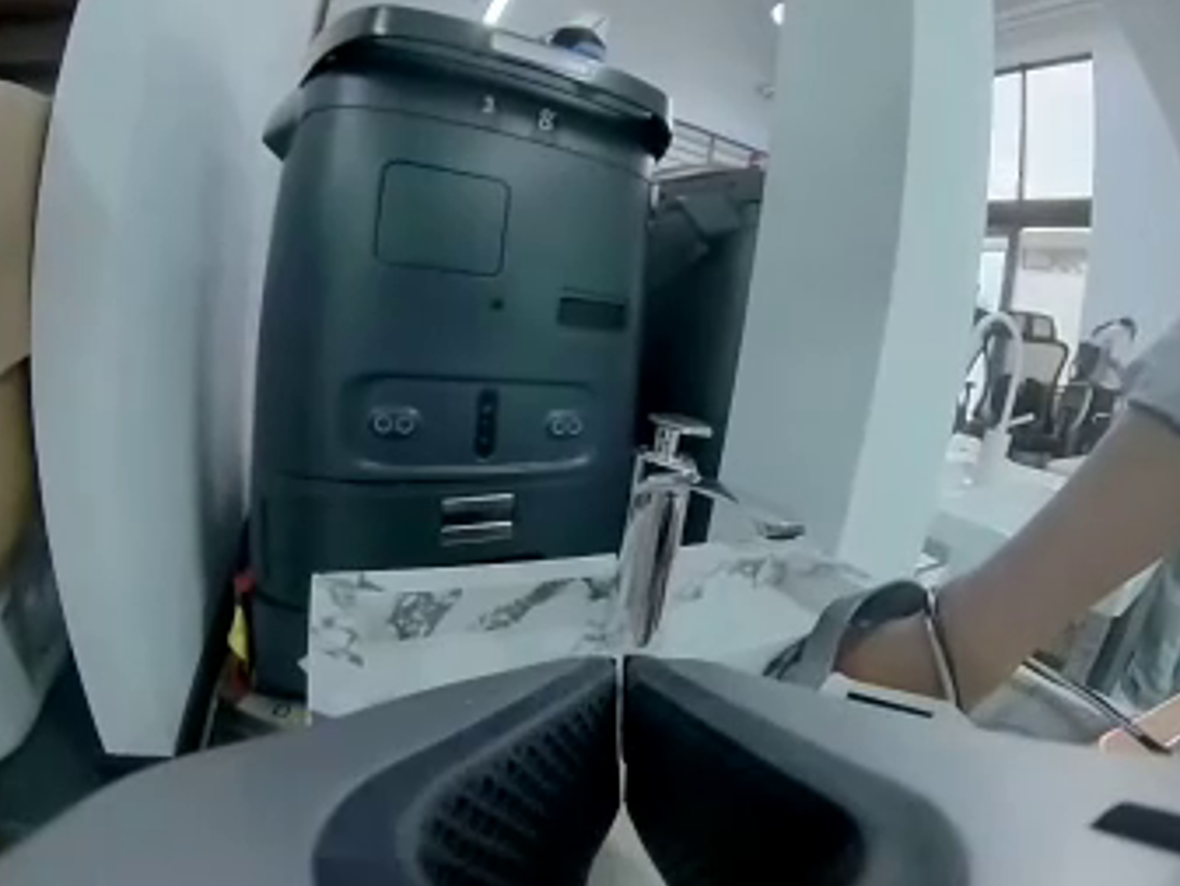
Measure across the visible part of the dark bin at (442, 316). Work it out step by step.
Physical span ≈ 53.4 cm
Opposite edges: (261, 341), (640, 384)
Span in pixels = √((640 - 261)² + (384 - 341)²) = 381 px
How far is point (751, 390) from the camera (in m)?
0.775
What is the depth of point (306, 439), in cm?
59.9
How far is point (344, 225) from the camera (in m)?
0.568
